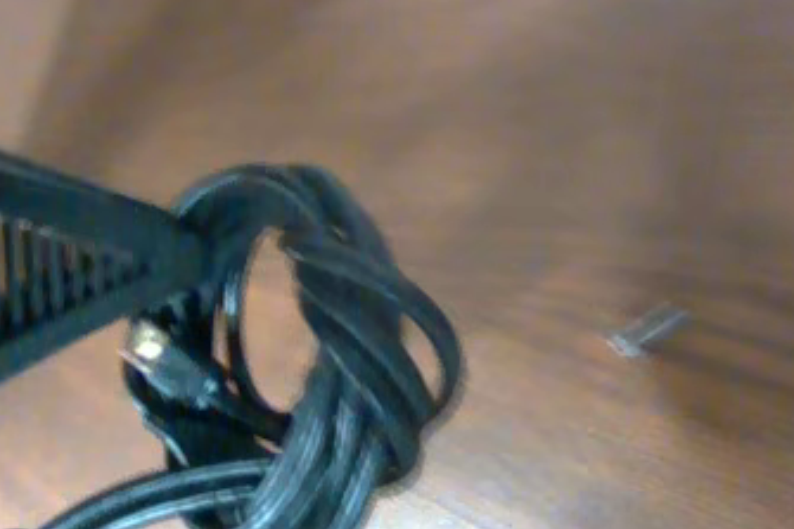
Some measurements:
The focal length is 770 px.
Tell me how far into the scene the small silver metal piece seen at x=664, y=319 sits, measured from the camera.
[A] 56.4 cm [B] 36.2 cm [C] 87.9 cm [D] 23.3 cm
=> D
